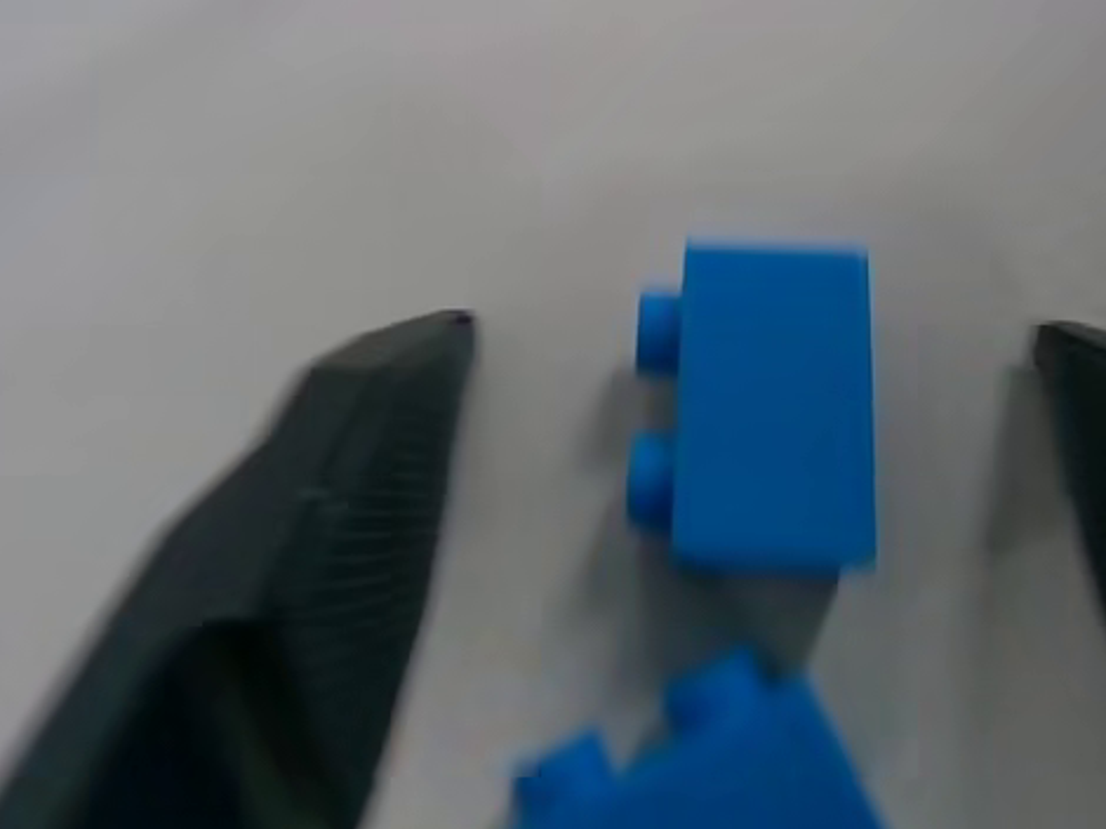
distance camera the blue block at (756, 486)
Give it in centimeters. Around 8.3 cm.
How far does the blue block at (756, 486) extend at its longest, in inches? Around 1.2 in.
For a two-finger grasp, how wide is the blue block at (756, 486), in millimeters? Around 18 mm.
